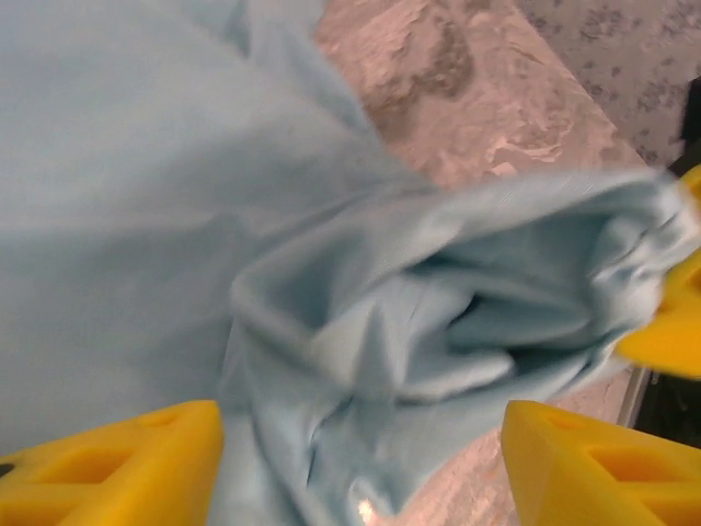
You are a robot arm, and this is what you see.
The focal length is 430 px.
Q: Find the distance between point (117, 409) and the camera. Round it.
A: 8 inches
Q: bunched cloth visible? True or false?
A: true
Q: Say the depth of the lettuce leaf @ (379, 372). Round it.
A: not in the image
